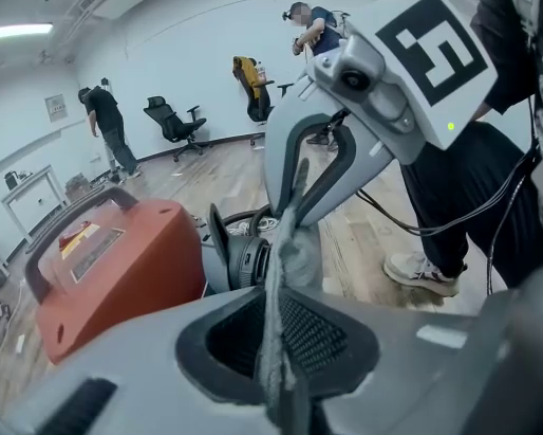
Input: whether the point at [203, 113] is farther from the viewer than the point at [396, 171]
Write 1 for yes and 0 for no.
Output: 1
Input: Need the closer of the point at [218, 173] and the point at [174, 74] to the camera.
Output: the point at [218, 173]
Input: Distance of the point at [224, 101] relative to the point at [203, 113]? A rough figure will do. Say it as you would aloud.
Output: forty-four centimetres
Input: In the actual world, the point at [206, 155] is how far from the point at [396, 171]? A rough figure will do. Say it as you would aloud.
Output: two hundred thirty centimetres
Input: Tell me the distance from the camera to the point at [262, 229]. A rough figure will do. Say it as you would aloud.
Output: seventy-five centimetres
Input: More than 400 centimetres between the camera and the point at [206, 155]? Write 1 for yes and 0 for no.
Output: 0
